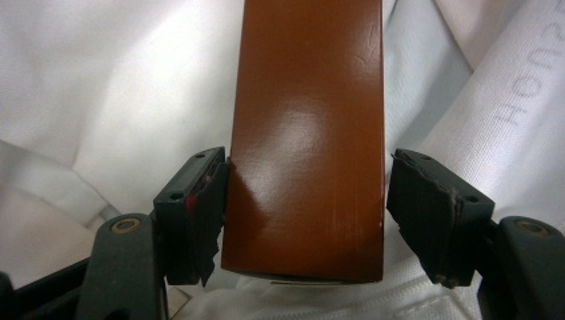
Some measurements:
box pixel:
307,140
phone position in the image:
not in frame
